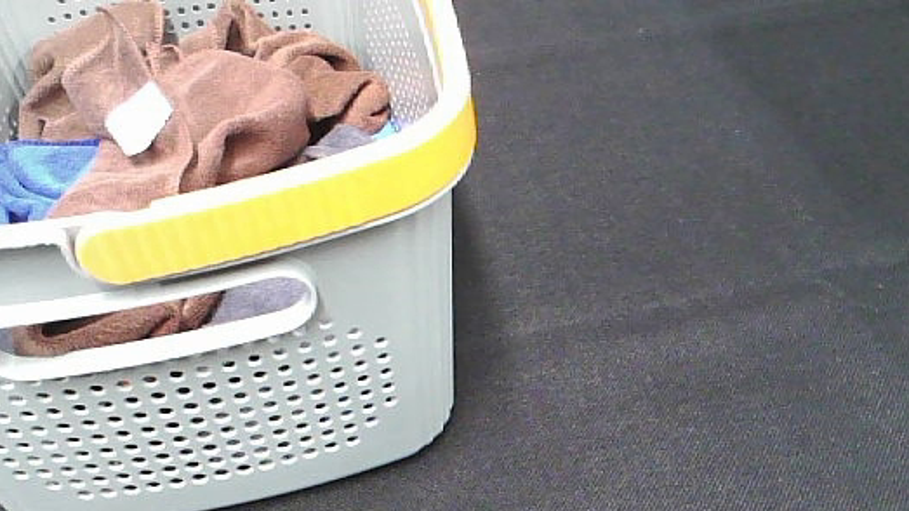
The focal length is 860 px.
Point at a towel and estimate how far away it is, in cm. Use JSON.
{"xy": [230, 105], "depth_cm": 49.3}
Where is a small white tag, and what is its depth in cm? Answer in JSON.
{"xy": [143, 122], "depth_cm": 44.1}
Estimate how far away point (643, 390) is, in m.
0.46
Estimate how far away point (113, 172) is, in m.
0.43
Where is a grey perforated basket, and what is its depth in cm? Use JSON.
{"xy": [223, 400], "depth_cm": 35.9}
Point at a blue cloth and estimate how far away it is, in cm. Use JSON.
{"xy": [21, 174], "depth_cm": 47.4}
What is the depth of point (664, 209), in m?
0.55
